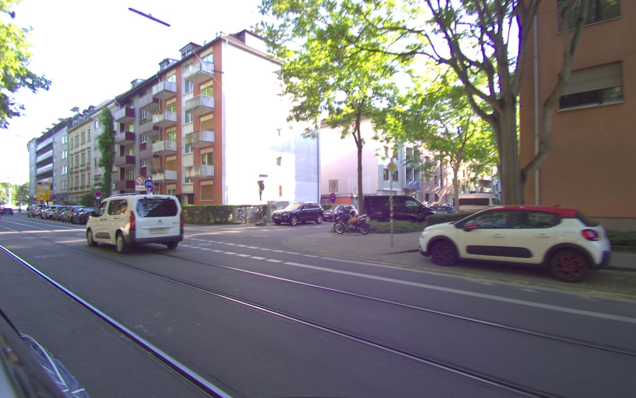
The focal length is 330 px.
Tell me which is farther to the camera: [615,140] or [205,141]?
[205,141]

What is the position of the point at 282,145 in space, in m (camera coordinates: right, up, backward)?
(-2.93, 4.93, -31.75)

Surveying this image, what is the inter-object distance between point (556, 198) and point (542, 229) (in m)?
6.87

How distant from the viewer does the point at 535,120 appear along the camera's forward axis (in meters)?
12.7

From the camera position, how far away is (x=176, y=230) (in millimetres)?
10088

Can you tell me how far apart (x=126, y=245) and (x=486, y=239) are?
32.4 feet

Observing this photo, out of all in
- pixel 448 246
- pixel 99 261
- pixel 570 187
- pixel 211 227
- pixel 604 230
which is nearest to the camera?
pixel 604 230

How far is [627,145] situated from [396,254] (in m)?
8.63

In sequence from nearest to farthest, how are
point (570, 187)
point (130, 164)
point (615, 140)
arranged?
point (615, 140)
point (570, 187)
point (130, 164)

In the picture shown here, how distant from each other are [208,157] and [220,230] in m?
12.3

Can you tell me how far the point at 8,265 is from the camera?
8396mm

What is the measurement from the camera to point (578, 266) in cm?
646

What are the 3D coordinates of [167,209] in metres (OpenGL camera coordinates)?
(-4.29, -0.34, -9.74)

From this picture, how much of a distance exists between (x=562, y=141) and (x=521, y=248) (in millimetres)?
7490

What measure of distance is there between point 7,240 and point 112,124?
109 feet

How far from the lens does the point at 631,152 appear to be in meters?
10.9

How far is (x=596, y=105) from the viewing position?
451 inches

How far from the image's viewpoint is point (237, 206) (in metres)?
24.8

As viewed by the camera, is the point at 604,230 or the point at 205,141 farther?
the point at 205,141

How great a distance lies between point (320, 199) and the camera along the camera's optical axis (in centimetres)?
3583

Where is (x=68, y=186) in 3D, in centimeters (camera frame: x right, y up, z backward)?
(-4384, 199, -5915)

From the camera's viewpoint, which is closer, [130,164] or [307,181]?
[307,181]

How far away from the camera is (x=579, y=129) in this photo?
11773mm
